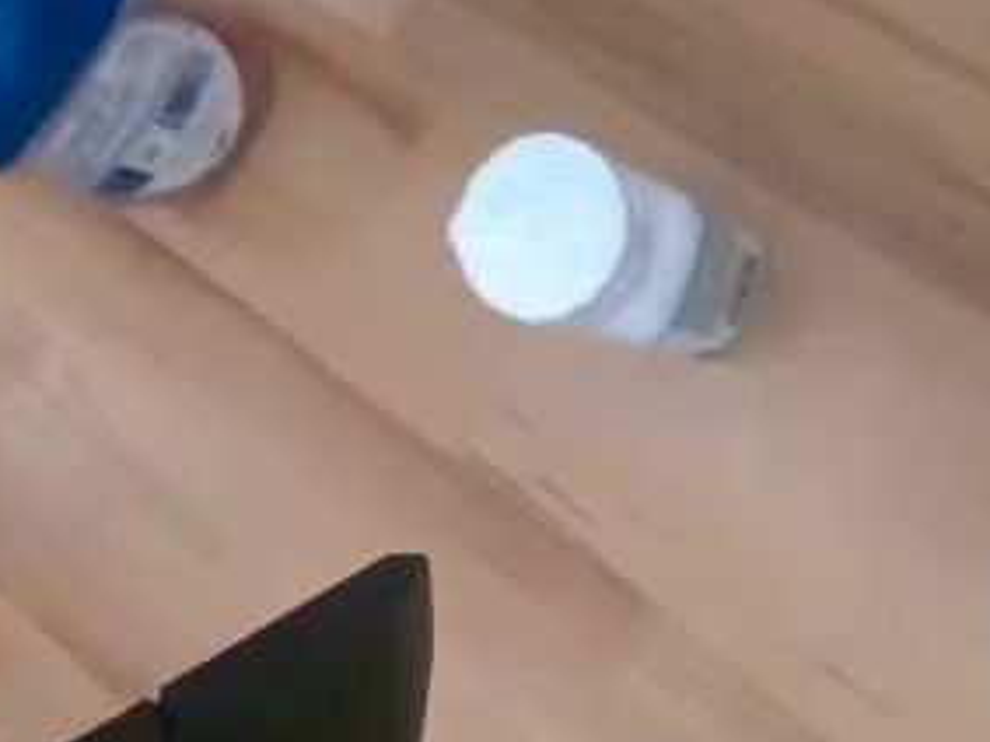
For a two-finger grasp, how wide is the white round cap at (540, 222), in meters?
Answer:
0.038m
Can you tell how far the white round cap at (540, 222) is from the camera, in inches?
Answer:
9.2in
